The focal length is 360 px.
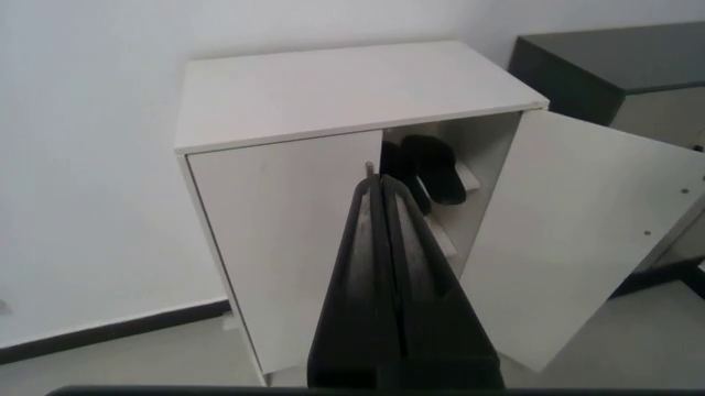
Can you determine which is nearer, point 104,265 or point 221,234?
point 221,234

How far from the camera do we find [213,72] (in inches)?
20.87

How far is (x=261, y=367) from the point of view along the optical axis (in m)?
0.762

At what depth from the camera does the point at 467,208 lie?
72.3 cm

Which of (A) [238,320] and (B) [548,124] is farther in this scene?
(A) [238,320]

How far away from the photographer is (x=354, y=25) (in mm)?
601

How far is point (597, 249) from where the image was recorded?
56.6 centimetres

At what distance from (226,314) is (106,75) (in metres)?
0.679

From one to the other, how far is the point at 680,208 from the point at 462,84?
32.8cm

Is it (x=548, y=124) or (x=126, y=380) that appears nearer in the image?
(x=548, y=124)

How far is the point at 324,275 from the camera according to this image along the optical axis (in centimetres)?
60.2

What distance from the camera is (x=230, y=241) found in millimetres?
482

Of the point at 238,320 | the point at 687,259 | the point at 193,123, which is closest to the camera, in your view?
the point at 193,123

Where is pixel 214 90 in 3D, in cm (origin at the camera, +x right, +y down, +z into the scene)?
(-18.0, -14.7, 47.9)

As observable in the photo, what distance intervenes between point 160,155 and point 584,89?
2.397ft

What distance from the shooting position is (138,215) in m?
0.728

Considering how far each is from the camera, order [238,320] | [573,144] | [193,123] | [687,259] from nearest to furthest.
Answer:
[193,123] → [573,144] → [238,320] → [687,259]

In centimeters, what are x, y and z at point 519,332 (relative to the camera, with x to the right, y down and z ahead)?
(36.4, 28.3, 77.8)

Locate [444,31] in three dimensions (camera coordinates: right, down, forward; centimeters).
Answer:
(16.9, -30.7, 65.1)

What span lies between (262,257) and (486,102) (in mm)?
374

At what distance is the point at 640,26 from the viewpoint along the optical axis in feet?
2.513

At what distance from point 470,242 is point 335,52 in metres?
0.447

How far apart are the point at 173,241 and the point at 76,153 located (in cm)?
26.2
